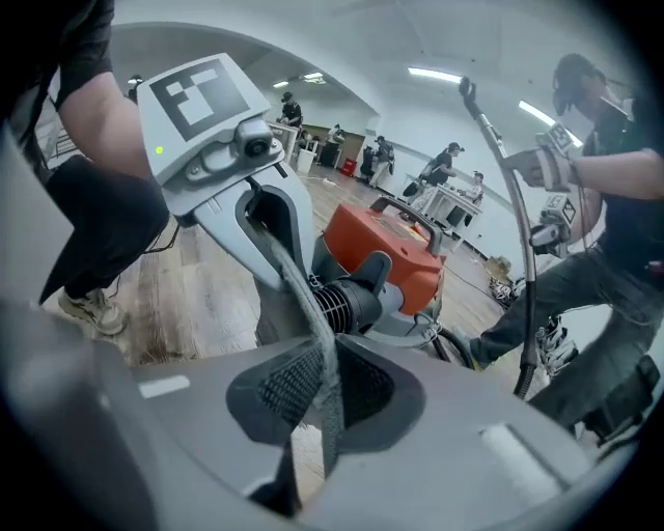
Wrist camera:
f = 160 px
Operator: Give me the depth of pixel 232,207.
Robot: 11.2 cm
Operator: Tell me the distance from the viewpoint to pixel 196,296.
Robot: 43.2 cm
Operator: Estimate the true distance between pixel 460,166 and pixel 449,297.
Robot: 394.5 cm
Operator: What depth would a depth sensor at the camera report for pixel 245,136?
Robot: 8.8 cm
Operator: Using depth, how far is pixel 196,296 from pixel 232,207?
Robot: 53.3 cm
Operator: Is it the case that pixel 449,297 is closer to the camera than pixel 227,332?
Robot: Nope
